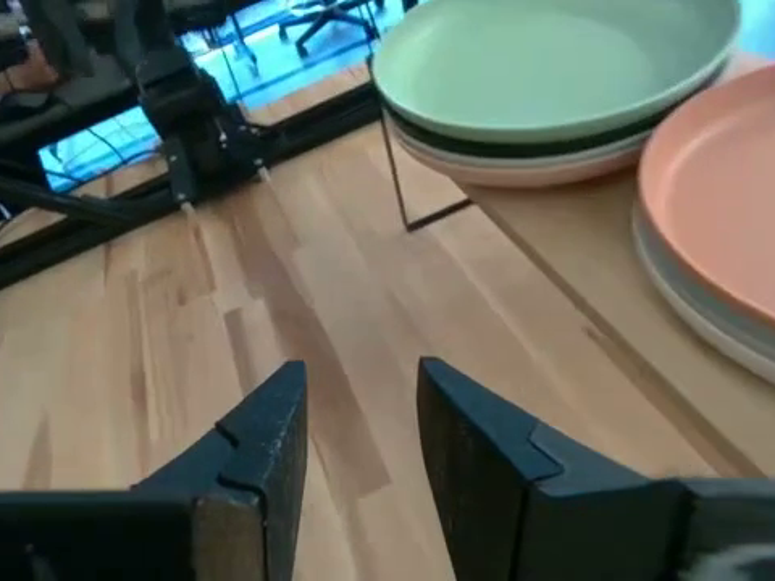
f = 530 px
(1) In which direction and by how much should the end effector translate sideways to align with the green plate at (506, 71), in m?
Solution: 0.114 m to the right
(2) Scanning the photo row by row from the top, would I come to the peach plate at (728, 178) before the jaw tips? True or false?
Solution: True
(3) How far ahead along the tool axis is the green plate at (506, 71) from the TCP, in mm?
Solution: Roughly 272 mm
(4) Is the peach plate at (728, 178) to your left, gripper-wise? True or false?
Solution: False
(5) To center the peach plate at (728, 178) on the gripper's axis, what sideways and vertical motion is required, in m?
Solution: 0.179 m to the right and 0.021 m up
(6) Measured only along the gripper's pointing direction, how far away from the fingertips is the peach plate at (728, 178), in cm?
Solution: Roughly 14.5 cm
